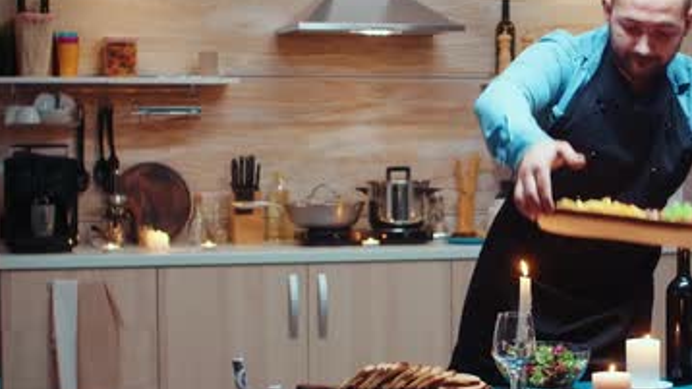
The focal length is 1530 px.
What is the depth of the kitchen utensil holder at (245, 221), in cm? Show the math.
Endpoints: (254, 192), (254, 244)
Real size ≈ 18.4 cm
Size in pixels = 244 - 192 = 52 px
Depth = focal length × real size / size in pixels = 1530 × 18.4 / 52 = 541.4 cm
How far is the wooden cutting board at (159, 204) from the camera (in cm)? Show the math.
Endpoints: (155, 161), (155, 229)
Real size ≈ 24.4 cm
Size in pixels = 229 - 161 = 68 px
Depth = focal length × real size / size in pixels = 1530 × 24.4 / 68 = 549.0 cm
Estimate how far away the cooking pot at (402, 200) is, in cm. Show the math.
Endpoints: (356, 188), (438, 188)
Real size ≈ 28.9 cm
Size in pixels = 438 - 356 = 82 px
Depth = focal length × real size / size in pixels = 1530 × 28.9 / 82 = 539.2 cm
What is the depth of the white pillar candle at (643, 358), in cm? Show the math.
Endpoints: (643, 336), (643, 387)
Real size ≈ 9.9 cm
Size in pixels = 387 - 336 = 51 px
Depth = focal length × real size / size in pixels = 1530 × 9.9 / 51 = 297.0 cm
